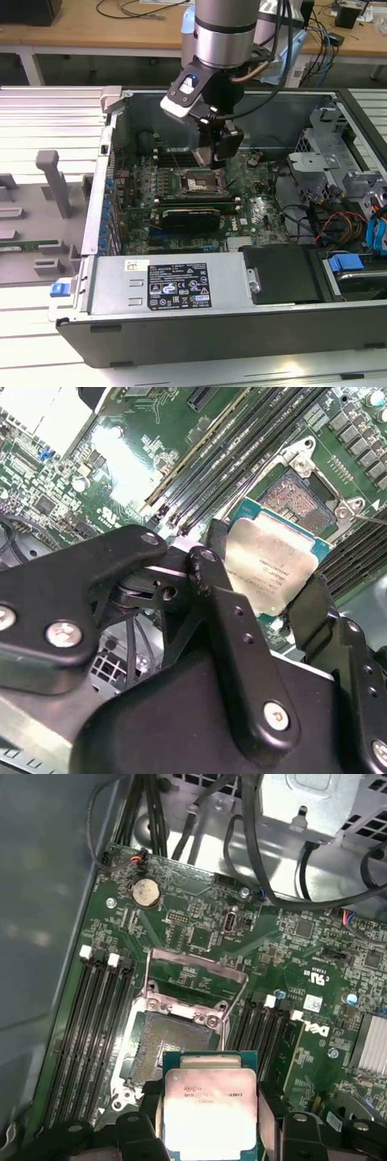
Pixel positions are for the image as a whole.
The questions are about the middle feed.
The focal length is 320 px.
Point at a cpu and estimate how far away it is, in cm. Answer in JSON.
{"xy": [275, 568], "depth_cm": 14.3}
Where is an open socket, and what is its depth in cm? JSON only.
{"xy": [304, 496], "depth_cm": 22.4}
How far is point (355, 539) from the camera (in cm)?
23.9
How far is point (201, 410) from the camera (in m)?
0.200
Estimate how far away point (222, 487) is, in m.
0.221
